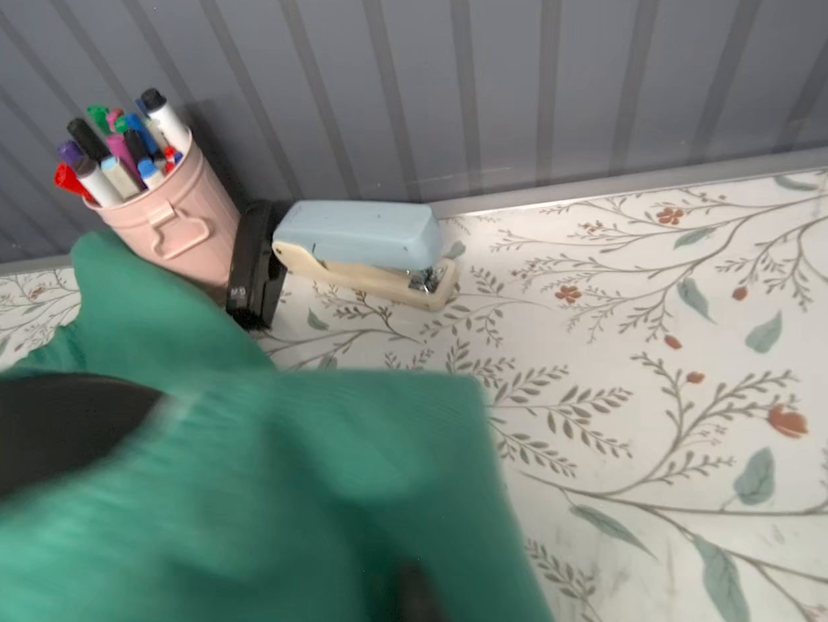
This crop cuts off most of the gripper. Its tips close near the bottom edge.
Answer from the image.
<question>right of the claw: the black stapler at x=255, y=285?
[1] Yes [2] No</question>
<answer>2</answer>
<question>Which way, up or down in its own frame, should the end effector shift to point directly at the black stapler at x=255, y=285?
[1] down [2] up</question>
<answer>1</answer>
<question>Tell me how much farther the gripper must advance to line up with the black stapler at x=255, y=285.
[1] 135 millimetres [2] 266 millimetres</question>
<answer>2</answer>
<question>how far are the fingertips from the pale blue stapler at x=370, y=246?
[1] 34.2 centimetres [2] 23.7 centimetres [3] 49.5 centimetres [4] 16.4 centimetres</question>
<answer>2</answer>
